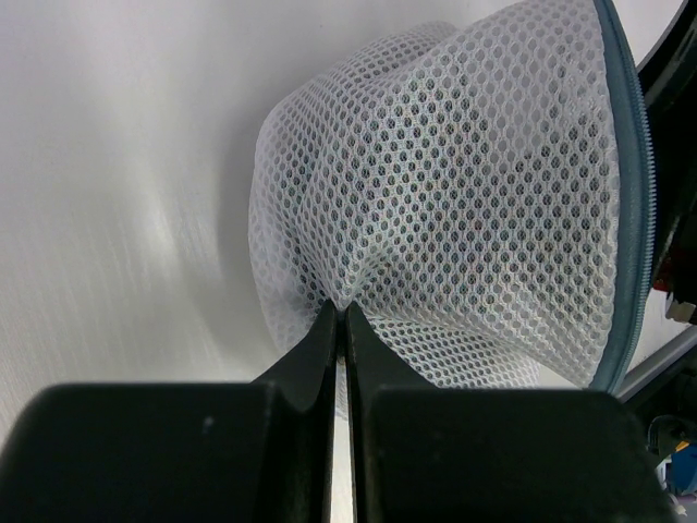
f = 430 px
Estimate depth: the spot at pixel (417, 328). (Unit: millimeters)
156 mm
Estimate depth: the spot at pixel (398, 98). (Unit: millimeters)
127 mm
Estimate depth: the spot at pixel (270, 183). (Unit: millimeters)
156 mm
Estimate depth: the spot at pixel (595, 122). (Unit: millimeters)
112 mm
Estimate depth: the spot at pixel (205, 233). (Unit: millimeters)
181 mm
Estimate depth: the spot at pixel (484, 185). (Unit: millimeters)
127 mm
